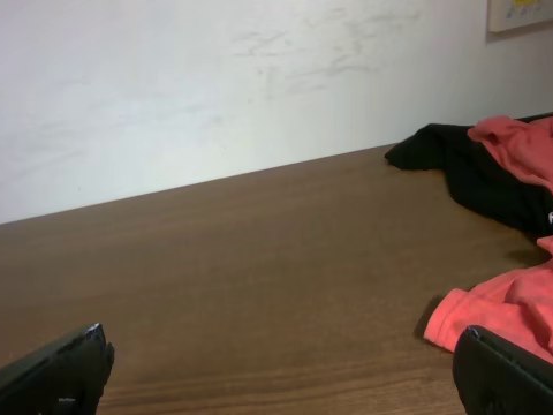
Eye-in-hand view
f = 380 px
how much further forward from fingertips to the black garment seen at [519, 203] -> about 274 mm
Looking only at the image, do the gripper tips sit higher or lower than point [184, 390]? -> higher
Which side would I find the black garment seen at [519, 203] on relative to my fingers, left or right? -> right
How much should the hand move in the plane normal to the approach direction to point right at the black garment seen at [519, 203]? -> 240 mm to the right / 83 mm down
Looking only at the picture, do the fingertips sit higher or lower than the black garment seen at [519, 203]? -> lower
